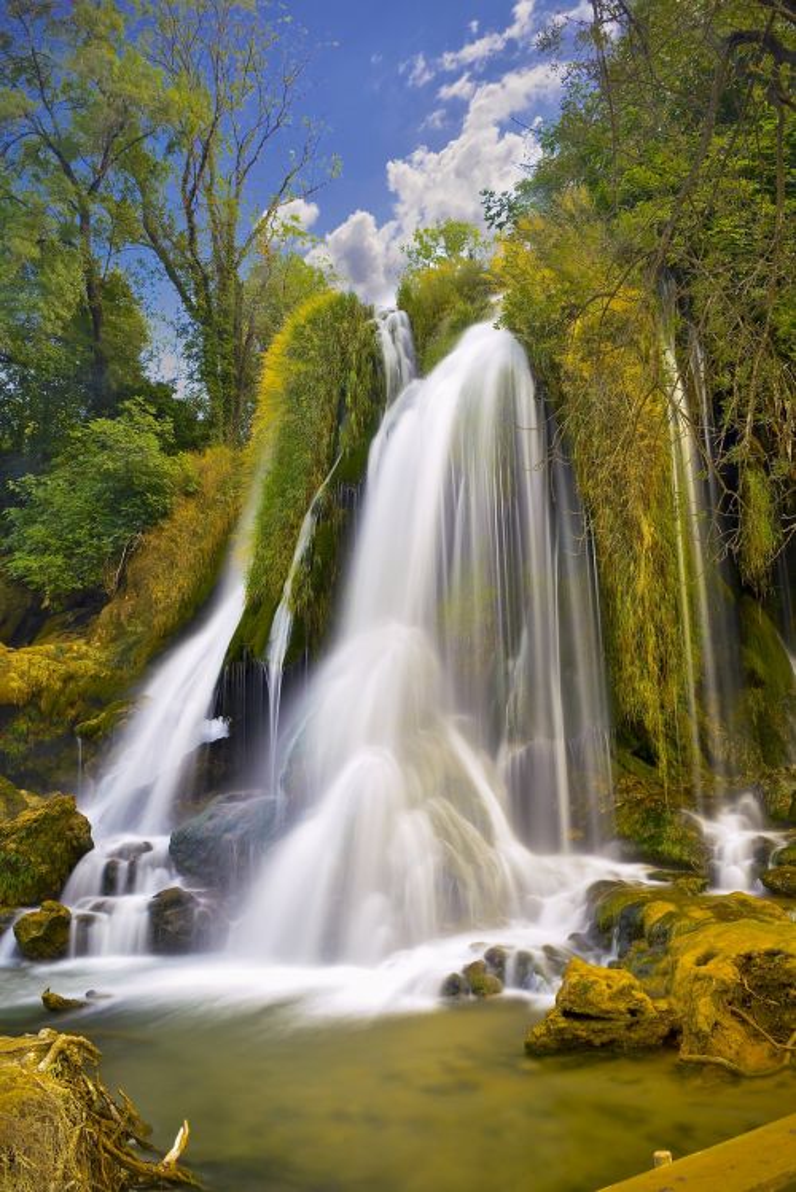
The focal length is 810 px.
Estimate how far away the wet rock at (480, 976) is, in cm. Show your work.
Edge pixels: (475, 960), (489, 997)
Actual size ≈ 25.9 cm
Apparent size = √((489 − 475)² + (997 − 960)²) = 40 px
Distance from the camera = focal length × actual size / apparent size = 810 × 25.9 / 40 = 524.5 cm
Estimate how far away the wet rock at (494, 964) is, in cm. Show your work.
Edge pixels: (502, 946), (502, 983)
Actual size ≈ 25.9 cm
Apparent size = 983 − 946 = 37 px
Distance from the camera = focal length × actual size / apparent size = 810 × 25.9 / 37 = 567.0 cm
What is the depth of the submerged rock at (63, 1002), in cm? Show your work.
Edge pixels: (41, 994), (85, 1006)
Actual size ≈ 30.8 cm
Apparent size = √((85 − 41)² + (1006 − 994)²) = 46 px
Distance from the camera = focal length × actual size / apparent size = 810 × 30.8 / 46 = 542.3 cm
